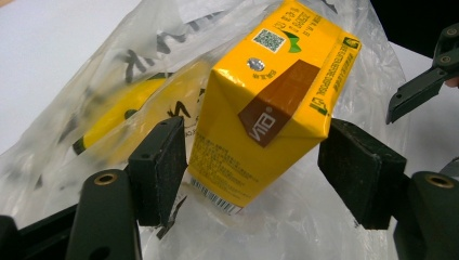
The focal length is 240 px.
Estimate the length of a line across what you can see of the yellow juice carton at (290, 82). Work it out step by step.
Real size ≈ 10.3 cm
Endpoints: (190, 174), (345, 32)
Size in the image = √((345 − 190)² + (174 − 32)²) = 210 px
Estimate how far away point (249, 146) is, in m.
0.09
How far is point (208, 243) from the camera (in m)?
0.14
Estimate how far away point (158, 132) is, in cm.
8.6
